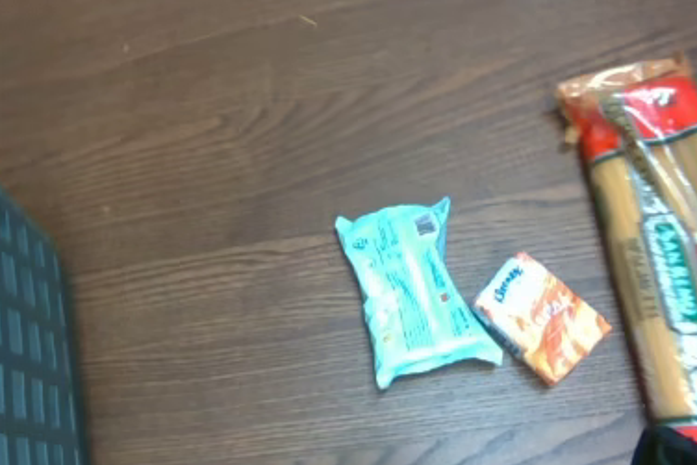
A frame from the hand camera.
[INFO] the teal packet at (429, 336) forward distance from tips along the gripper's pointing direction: 25.5 cm
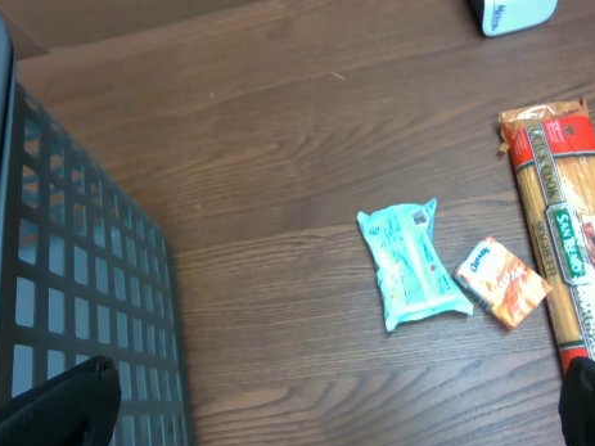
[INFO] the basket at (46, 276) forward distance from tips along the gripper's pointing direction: 13.0 cm
